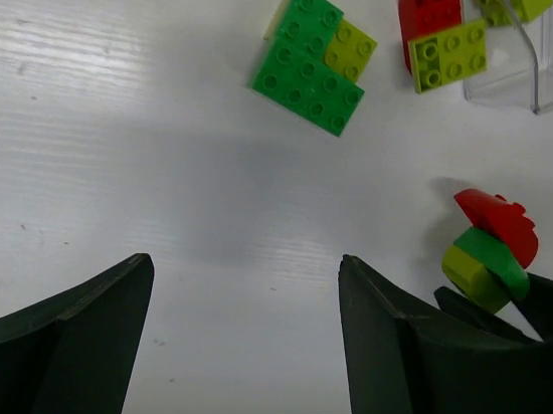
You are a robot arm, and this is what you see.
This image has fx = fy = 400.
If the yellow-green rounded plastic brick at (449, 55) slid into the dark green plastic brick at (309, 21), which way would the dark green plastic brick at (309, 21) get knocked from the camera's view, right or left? Left.
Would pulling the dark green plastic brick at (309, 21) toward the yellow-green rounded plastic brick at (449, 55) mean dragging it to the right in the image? Yes.
